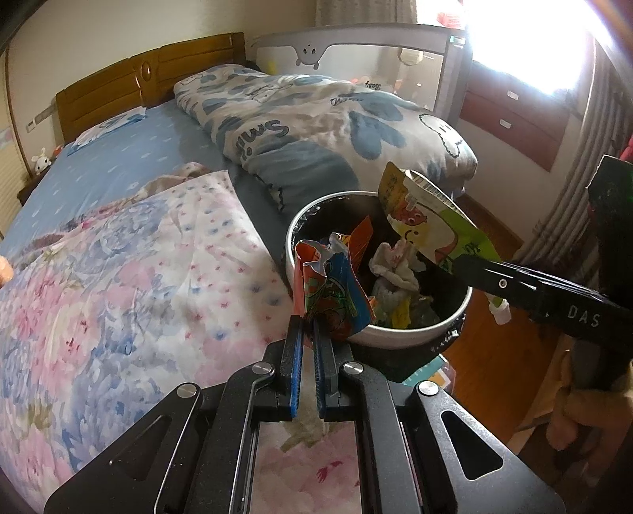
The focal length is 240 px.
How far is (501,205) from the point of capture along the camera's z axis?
1.109 m

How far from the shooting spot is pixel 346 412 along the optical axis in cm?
6.5

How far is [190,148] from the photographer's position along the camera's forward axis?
27.29 inches

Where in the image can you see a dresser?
(514, 123)

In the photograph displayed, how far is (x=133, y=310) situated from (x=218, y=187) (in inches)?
9.21

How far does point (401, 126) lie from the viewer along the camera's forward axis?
422 mm

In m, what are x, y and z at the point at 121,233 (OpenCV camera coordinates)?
(-0.267, -0.038, 0.281)

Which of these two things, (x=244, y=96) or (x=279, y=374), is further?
(x=244, y=96)

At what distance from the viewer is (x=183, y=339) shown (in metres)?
0.184

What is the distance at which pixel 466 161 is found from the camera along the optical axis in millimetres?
453

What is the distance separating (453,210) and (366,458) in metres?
0.132

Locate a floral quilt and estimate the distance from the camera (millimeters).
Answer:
(119, 297), 210 millimeters

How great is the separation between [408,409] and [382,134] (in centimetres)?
45.2

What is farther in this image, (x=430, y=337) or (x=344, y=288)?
(x=430, y=337)

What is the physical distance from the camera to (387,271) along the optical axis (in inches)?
11.10

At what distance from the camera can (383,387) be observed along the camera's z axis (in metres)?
0.067

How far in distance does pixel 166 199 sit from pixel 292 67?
1.414 meters

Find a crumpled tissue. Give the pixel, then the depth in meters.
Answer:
(396, 265), 0.281 meters

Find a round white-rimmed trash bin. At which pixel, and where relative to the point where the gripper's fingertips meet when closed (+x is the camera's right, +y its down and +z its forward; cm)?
[415,336], offset (8.7, 2.5, 3.8)

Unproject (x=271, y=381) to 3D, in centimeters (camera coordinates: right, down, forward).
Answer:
(-1.1, 4.1, 7.5)

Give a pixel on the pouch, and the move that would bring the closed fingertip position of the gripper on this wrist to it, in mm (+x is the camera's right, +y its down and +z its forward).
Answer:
(427, 214), offset (76, -63, 3)

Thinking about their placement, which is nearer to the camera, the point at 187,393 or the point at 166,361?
the point at 187,393
